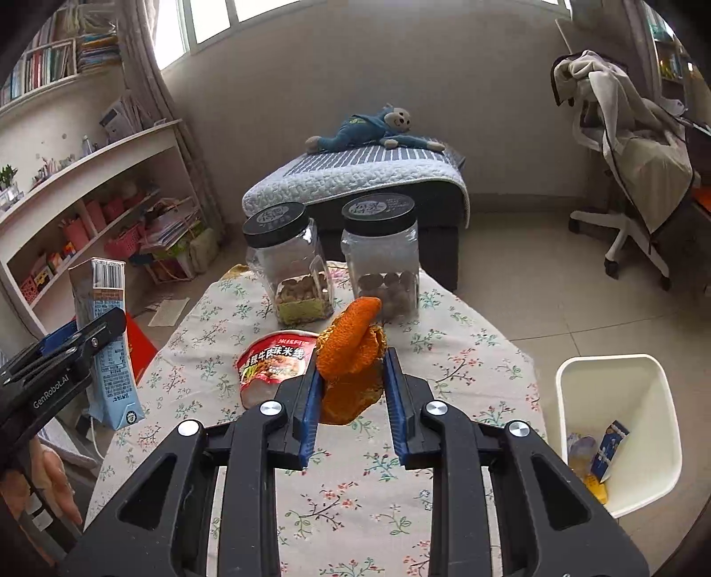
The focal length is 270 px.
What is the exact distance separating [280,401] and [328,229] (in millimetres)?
616

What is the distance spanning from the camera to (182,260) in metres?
1.110

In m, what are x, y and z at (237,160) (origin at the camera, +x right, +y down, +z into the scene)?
(-0.575, -0.631, 1.142)

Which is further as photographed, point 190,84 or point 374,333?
point 190,84

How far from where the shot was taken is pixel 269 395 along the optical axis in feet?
0.917

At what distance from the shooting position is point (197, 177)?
1.138 m

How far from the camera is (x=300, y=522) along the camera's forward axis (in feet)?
0.645

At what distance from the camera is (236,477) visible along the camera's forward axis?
47 mm

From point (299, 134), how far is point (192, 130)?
23.29 inches

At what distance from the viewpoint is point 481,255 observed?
90.6cm

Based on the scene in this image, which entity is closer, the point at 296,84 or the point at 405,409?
the point at 405,409

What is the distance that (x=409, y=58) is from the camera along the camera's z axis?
781mm

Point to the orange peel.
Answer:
[352,354]

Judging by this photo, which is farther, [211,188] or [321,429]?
[211,188]

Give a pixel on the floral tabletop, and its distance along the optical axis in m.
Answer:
(449, 350), 0.336 m

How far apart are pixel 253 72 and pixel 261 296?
106.8 centimetres

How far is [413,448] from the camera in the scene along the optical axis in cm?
6.4

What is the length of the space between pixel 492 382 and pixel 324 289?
267mm

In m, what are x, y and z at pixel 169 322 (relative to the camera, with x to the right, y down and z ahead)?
(-0.762, 0.134, 0.935)
